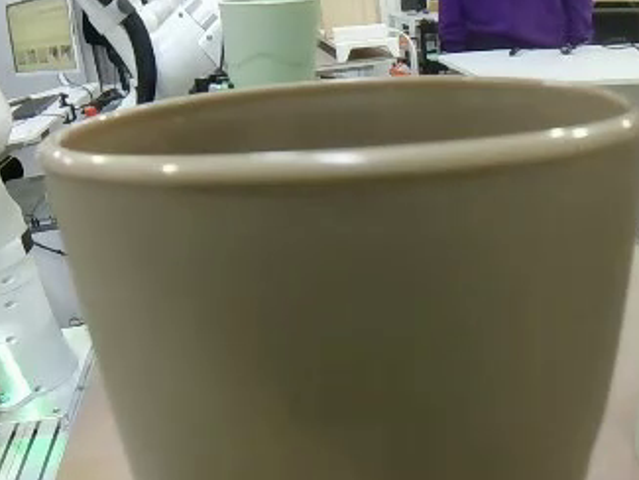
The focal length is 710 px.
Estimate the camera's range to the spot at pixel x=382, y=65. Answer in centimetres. The depth is 220.7 centimetres.
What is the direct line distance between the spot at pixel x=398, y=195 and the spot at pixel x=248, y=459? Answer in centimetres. 3.5 centimetres
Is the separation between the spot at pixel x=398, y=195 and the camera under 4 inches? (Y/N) Y
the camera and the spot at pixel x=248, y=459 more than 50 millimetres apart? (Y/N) Y
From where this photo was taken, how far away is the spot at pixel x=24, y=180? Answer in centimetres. Somewhere near 253.1 centimetres.
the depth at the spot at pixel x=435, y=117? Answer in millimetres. The spot at pixel x=435, y=117 sits about 122 millimetres away.
